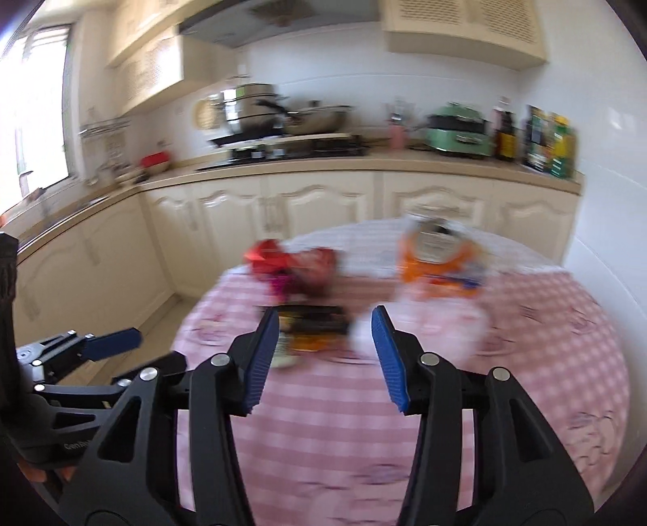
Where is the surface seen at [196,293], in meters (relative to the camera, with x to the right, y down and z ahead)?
(-0.753, 0.256, 1.321)

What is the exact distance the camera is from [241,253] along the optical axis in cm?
106.8

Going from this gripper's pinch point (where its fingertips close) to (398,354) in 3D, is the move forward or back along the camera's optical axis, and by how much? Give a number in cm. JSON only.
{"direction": "back", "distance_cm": 4.8}

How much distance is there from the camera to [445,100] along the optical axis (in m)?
1.010

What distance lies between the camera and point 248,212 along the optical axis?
959 mm

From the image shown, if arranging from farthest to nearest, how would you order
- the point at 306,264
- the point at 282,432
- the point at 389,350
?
the point at 306,264
the point at 282,432
the point at 389,350

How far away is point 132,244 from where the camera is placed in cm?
105.8

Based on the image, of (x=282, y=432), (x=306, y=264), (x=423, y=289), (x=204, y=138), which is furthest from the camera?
(x=204, y=138)

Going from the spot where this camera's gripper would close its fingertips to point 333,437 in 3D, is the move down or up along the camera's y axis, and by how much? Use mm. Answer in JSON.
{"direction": "down", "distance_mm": 99}

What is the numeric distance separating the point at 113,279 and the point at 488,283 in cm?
145.8

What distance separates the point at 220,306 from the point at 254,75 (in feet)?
4.803

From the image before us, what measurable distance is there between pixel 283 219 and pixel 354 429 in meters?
0.841

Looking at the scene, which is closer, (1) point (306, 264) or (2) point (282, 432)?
(2) point (282, 432)

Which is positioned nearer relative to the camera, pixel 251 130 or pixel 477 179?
pixel 477 179

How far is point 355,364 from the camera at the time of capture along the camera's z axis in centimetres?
20.6

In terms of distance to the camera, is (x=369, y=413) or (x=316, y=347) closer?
(x=369, y=413)

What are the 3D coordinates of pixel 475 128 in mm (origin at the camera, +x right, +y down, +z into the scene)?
(537, -433, 697)

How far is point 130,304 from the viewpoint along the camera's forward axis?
1040 mm

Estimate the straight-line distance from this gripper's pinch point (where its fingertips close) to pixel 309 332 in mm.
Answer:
105

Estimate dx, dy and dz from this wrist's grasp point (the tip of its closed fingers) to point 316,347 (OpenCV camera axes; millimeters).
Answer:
(-8, 53, 90)

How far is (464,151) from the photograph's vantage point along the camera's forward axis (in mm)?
754

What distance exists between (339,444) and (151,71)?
189.0 centimetres

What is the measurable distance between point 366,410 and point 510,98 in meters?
1.533

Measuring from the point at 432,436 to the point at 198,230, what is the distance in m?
1.220

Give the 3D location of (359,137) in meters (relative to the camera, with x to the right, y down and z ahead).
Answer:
(0.152, -0.489, 1.009)

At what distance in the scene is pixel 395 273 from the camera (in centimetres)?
32.6

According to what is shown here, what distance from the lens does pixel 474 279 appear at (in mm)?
198
